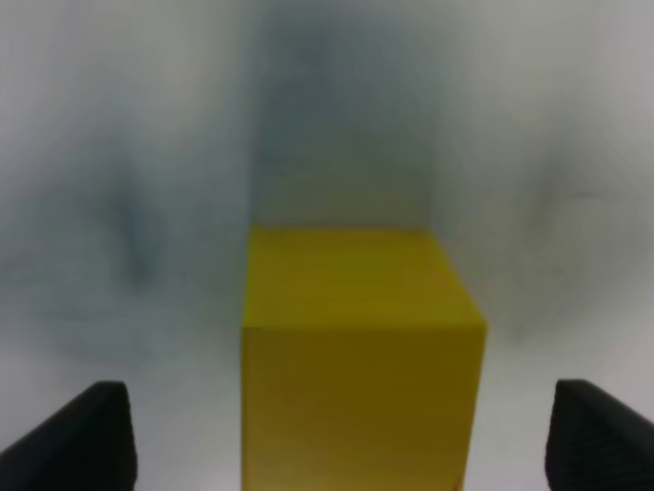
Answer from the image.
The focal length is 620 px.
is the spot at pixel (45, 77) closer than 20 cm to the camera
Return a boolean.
true
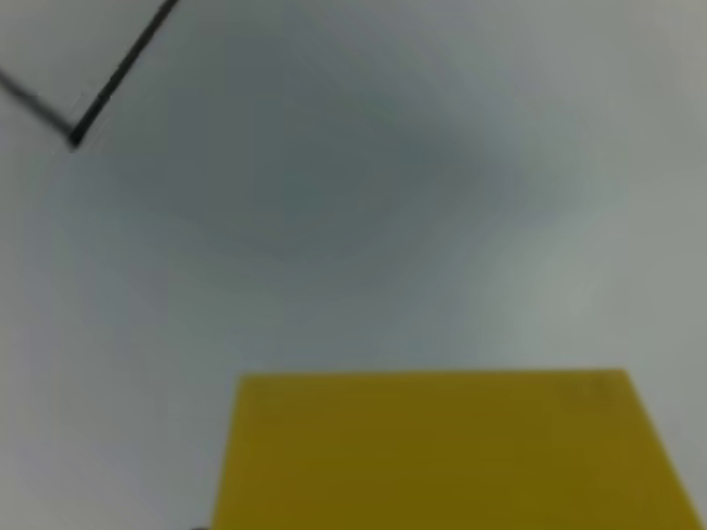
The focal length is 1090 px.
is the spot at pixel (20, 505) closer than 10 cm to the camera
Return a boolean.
false
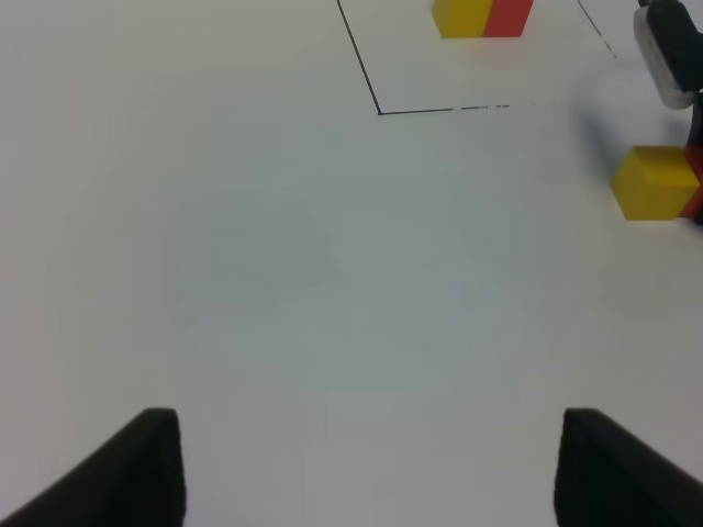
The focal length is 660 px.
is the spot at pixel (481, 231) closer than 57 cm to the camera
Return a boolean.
true
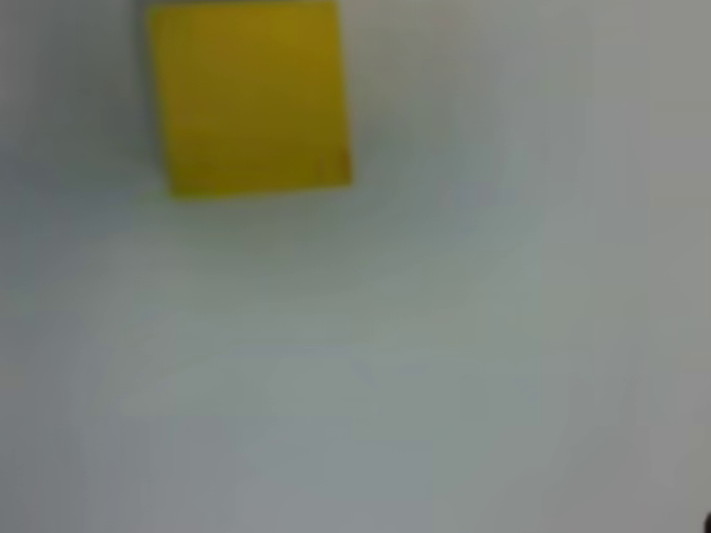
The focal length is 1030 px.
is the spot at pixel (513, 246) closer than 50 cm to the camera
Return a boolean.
true
